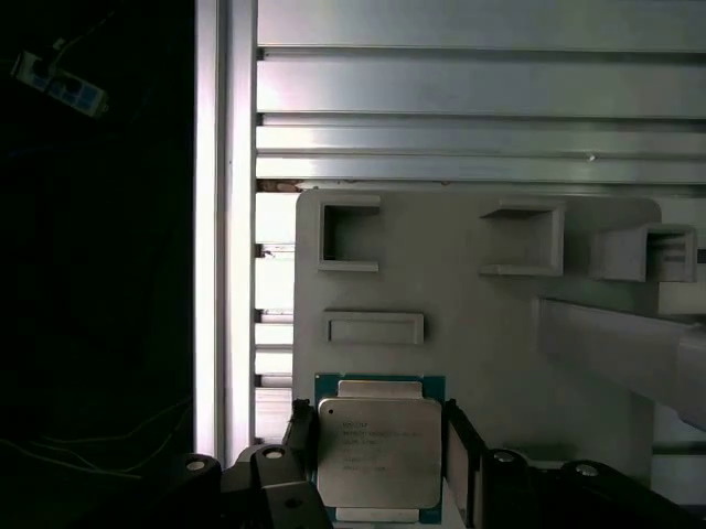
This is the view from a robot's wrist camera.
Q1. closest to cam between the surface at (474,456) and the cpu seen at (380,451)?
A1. the surface at (474,456)

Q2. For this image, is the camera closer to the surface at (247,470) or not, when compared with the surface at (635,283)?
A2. yes

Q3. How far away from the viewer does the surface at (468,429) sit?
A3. 13.5 cm

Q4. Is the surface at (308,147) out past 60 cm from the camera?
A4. no

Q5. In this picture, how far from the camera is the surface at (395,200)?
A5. 25.9 cm

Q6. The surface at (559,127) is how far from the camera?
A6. 26.3 cm

